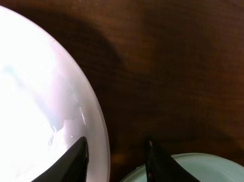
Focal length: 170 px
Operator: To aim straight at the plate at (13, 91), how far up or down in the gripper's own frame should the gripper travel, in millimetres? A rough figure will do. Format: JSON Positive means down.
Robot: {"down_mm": -19}
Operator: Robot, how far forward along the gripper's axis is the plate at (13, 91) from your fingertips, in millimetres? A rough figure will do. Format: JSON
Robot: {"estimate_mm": 39}
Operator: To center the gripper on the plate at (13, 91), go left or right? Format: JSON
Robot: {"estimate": "left"}
